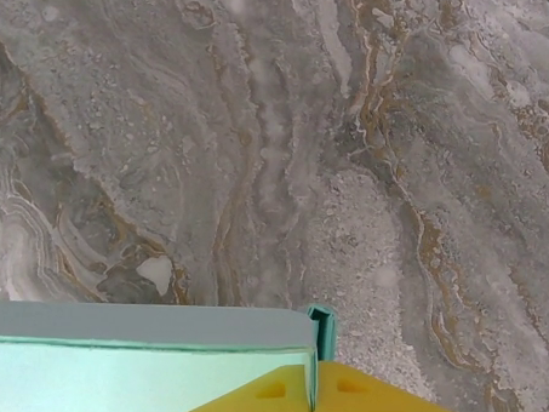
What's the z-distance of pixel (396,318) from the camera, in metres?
Close to 0.254 m.

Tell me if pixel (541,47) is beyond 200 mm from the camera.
Yep

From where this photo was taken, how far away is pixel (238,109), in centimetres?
I'd estimate 28.5 cm.

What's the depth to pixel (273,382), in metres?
0.083 m, roughly.

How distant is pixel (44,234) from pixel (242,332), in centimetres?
I'd say 22.6 cm.

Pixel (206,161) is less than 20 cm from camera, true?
Nope

